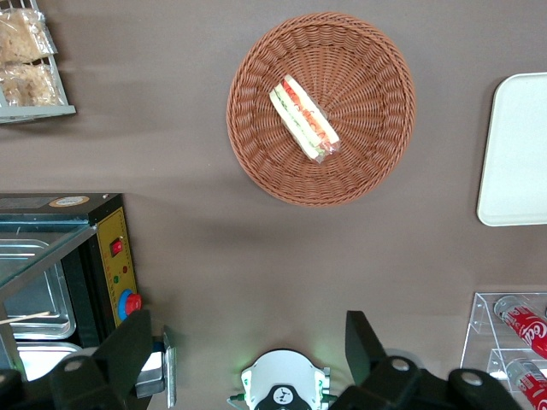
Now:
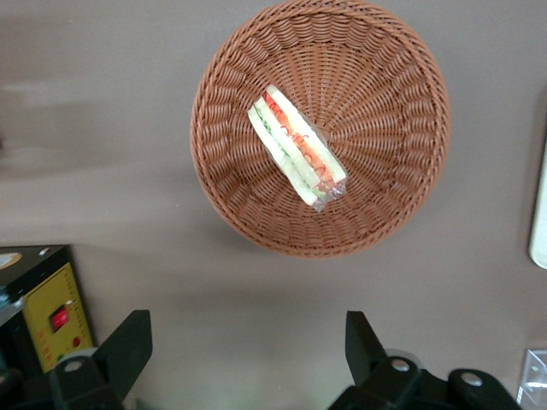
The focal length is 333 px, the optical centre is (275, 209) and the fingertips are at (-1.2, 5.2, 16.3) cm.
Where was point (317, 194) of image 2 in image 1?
[318, 151]
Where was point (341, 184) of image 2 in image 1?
[336, 145]
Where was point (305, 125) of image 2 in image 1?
[312, 104]
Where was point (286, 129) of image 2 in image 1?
[298, 106]
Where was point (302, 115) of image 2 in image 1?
[309, 97]
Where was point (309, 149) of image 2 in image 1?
[314, 120]
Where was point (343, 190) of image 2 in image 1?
[337, 150]
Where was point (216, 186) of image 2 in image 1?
[243, 148]
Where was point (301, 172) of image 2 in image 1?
[307, 136]
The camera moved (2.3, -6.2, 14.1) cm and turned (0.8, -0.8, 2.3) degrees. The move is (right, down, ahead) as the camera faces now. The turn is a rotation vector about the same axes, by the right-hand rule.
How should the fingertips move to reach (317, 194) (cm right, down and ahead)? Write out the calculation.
Match in image 1: (318, 151)
Lens distortion: small
With the camera's turn undone = (318, 151) rotated by (-0.8, 0.8, -2.3) degrees = (320, 154)
Parallax in y = 154 - 194 = -40 px
Pixels from centre = 154 - 209 = -55 px
Depth = (focal length * move down - pixels from centre * move ahead) / parallax = (333 * (-6.2) - (-55) * 14.1) / (-40) = (-2064.6 - (-775.5)) / (-40) = -1289.1 / (-40) = 32.2 cm
Right of the camera = (x - centre x) * depth / focal length = (317 - 275) * 32.2 / 333 = 4.1 cm
Down from the camera = (y - centre y) * depth / focal length = (194 - 209) * 32.2 / 333 = -1.5 cm
From the fingertips = (right, down, depth) - fingertips = (4.1, -1.5, 32.2) - (-1.2, 5.2, 16.3) = (5.3, -6.7, 15.9) cm
Would closing now pinch that exact spot? no
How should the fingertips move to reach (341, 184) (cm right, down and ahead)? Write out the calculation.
Match in image 1: (336, 145)
Lens distortion: small
With the camera's turn undone = (336, 145) rotated by (-0.8, 0.8, -2.3) degrees = (338, 147)
Parallax in y = 147 - 184 = -37 px
Pixels from centre = 147 - 209 = -62 px
Depth = (focal length * move down - pixels from centre * move ahead) / parallax = (333 * (-6.2) - (-62) * 14.1) / (-37) = (-2064.6 - (-874.2)) / (-37) = -1190.4 / (-37) = 32.2 cm
Right of the camera = (x - centre x) * depth / focal length = (341 - 275) * 32.2 / 333 = 6.4 cm
Down from the camera = (y - centre y) * depth / focal length = (184 - 209) * 32.2 / 333 = -2.4 cm
From the fingertips = (right, down, depth) - fingertips = (6.4, -2.4, 32.2) - (-1.2, 5.2, 16.3) = (7.6, -7.6, 15.9) cm
Would closing now pinch that exact spot? no
